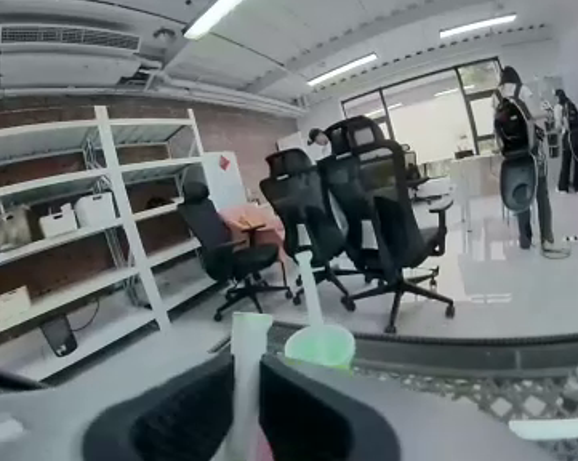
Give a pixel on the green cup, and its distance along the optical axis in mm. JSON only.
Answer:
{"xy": [321, 348], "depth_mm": 254}

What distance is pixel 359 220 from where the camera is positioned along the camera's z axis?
1328mm

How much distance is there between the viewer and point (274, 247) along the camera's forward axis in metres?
2.031

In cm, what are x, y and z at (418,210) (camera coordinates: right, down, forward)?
(238.9, -36.8, 429.3)

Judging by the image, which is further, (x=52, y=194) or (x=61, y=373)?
(x=52, y=194)

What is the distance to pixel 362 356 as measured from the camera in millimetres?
344

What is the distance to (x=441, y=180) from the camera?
4.482 m

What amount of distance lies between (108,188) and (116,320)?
1.287 metres

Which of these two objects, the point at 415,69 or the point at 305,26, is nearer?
the point at 305,26

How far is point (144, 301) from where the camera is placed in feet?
6.976

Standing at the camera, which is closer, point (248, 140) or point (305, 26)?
point (305, 26)

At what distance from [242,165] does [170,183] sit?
1452 mm

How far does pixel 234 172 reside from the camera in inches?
111.79

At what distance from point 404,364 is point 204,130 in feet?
12.060

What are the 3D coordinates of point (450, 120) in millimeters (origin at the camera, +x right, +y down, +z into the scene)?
(3007, -1981, 3932)

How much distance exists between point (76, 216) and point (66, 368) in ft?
4.274

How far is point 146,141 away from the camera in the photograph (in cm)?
244.1

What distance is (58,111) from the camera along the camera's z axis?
5.351 feet
